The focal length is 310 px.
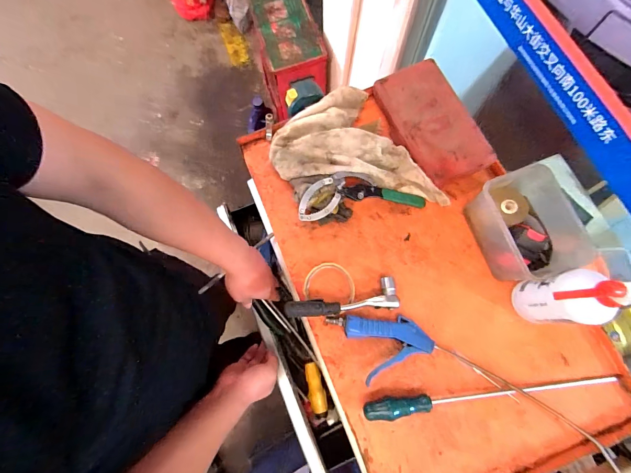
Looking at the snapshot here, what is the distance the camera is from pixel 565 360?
1.616ft

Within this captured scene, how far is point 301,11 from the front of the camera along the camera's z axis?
1.190 m

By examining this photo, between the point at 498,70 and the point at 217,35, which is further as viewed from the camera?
the point at 217,35

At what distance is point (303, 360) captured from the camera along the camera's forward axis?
720 millimetres

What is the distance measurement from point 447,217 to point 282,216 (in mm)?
302

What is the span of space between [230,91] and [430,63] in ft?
5.697

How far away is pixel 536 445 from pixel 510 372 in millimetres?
105

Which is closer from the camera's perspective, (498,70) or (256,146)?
(256,146)

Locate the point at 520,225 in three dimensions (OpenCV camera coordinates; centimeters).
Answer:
(31.4, -1.7, 47.2)

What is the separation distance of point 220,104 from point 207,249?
1771 millimetres

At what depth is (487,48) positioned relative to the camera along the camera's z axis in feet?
4.045

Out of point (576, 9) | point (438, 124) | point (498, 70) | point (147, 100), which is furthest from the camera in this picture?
point (147, 100)

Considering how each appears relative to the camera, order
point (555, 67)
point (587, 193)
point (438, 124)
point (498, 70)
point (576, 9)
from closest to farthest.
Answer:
point (576, 9) < point (555, 67) < point (438, 124) < point (587, 193) < point (498, 70)

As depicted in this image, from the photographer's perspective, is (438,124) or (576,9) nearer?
(576,9)

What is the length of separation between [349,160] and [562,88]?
31.7 cm

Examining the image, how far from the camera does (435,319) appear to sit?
0.517 m

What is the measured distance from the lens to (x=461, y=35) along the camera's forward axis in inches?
47.86

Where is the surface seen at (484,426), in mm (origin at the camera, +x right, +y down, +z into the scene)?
(262, 293, 477)

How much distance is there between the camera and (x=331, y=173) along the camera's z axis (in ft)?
1.752

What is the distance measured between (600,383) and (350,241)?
0.447m

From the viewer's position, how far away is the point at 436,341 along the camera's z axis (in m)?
0.505

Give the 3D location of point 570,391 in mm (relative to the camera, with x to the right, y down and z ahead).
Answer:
(396, 241, 479)

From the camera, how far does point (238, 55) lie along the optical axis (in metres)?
2.046
